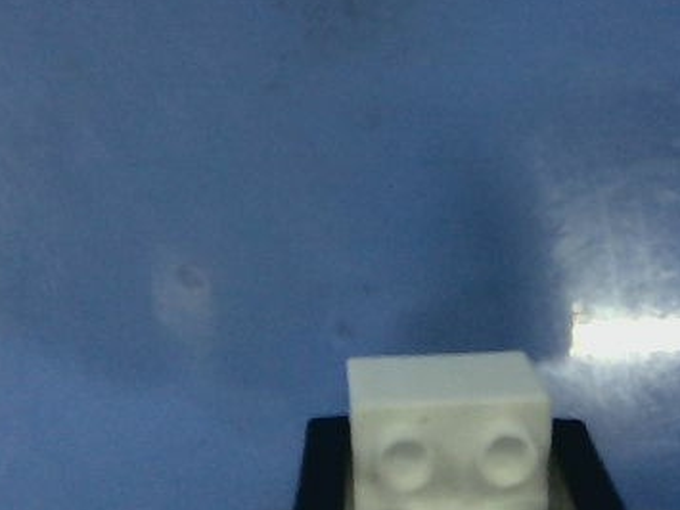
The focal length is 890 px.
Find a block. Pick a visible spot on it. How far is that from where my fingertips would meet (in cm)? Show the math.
Where the fingertips would meet: pixel (454, 463), depth ≈ 16.0 cm
Block: pixel (451, 430), depth ≈ 14.0 cm
Forward = object depth − fingertip depth = 14.0 − 16.0 = -2.0 cm
Right of the fingertips ≈ -0.2 cm
Down from the fingertips ≈ -1.3 cm
Total distance = √(forward² + right² + down²) = √((-2.0)² + (-0.2)² + (-1.3)²) = 2.4 cm
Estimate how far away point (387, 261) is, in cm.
16.2
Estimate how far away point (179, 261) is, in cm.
16.0
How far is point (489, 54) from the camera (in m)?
0.158
